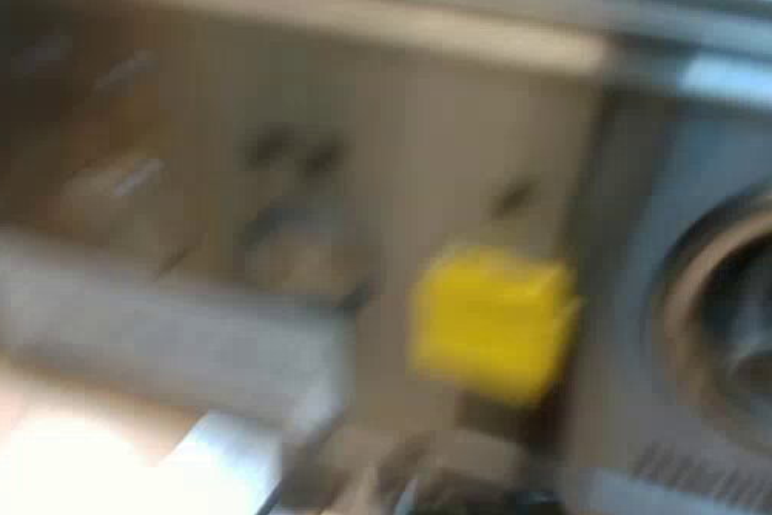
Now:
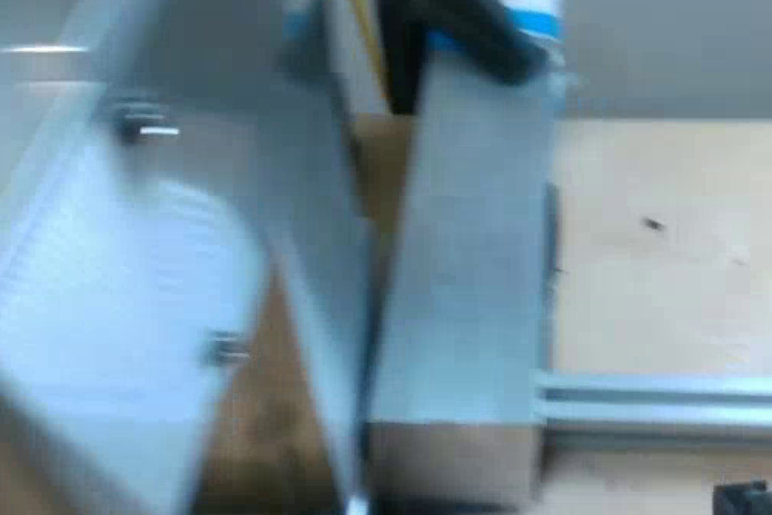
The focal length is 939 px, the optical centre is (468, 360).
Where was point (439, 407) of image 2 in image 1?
out of view
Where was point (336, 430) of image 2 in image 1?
out of view
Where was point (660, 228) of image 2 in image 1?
out of view
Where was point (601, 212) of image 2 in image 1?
out of view
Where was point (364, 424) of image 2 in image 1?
out of view
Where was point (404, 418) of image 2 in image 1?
out of view
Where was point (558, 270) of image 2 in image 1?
out of view
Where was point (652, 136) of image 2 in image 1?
out of view
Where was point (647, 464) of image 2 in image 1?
out of view
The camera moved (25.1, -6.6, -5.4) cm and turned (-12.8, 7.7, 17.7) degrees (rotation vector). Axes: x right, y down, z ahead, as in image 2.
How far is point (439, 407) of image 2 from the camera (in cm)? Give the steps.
Match in image 1: out of view, so can't triangulate
Depth by eye ≈ 42.3 cm
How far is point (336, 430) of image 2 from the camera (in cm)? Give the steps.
Match in image 1: out of view, so can't triangulate
Depth by eye ≈ 38.9 cm
